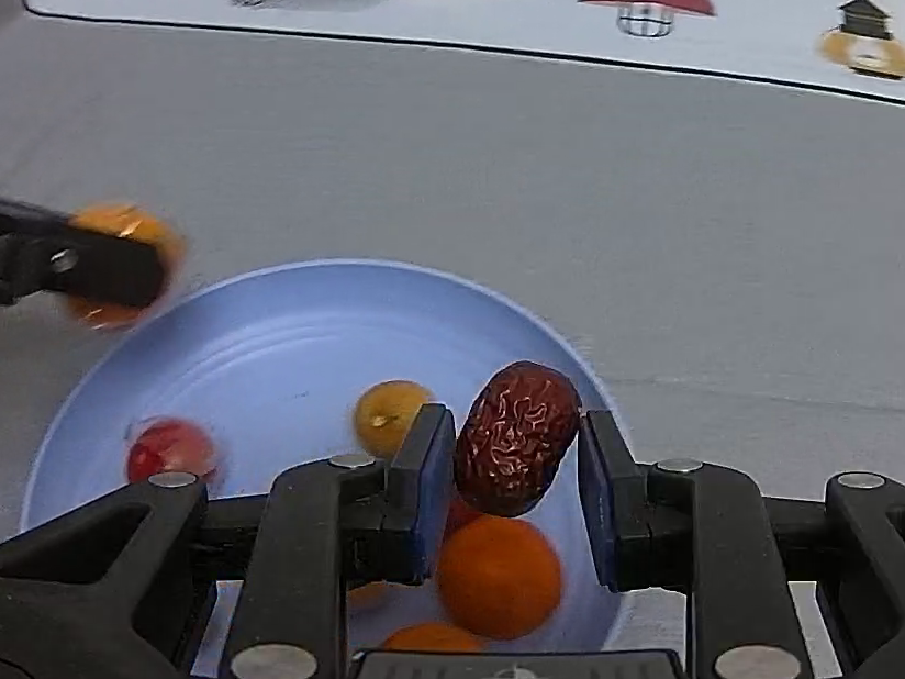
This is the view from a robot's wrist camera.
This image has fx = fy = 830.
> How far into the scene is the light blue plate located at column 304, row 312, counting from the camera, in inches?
12.1 inches
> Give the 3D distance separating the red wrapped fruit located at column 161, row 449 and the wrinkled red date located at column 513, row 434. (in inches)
6.4 inches
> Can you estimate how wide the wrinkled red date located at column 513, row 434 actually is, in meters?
0.018 meters
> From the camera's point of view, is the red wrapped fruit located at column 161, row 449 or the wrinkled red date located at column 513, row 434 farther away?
the red wrapped fruit
